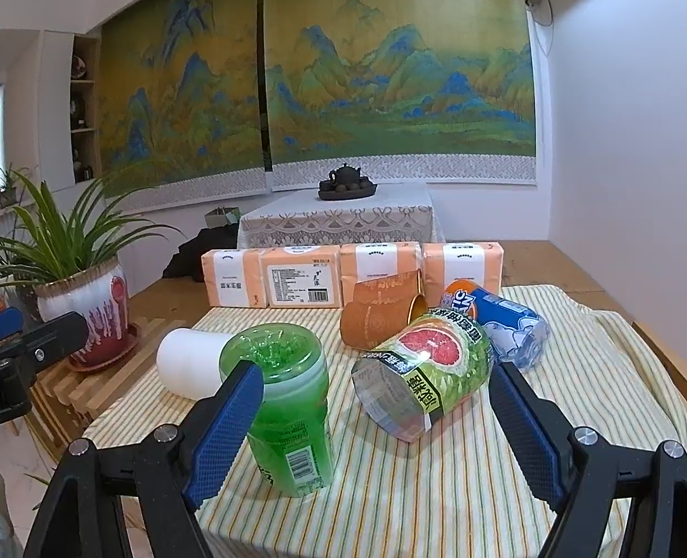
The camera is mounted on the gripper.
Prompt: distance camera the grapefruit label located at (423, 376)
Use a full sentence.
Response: Measured from the camera, the grapefruit label located at (423, 376) is 22.5 centimeters away.

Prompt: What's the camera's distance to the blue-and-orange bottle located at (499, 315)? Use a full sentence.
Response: The z-distance from the camera to the blue-and-orange bottle located at (499, 315) is 31.0 centimeters.

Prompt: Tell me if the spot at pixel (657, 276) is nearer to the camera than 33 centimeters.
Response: No

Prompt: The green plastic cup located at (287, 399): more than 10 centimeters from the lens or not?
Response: Yes

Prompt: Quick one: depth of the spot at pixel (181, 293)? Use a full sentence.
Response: From the look of it, the spot at pixel (181, 293) is 141.4 centimeters from the camera.

